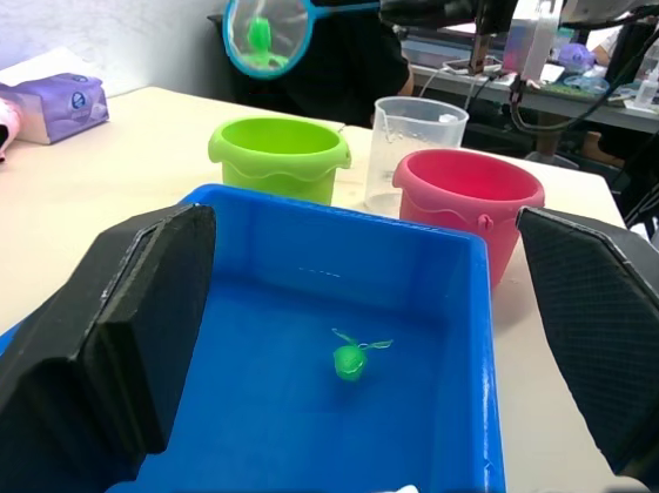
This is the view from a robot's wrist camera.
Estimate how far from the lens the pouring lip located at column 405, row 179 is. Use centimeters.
33.4 cm

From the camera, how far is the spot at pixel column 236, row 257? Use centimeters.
31.7 cm

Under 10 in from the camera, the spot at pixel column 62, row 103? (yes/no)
No

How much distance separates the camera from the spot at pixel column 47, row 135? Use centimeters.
55.1 cm

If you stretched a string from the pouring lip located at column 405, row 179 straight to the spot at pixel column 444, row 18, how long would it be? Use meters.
0.129 m

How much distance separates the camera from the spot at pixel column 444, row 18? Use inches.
13.5 in

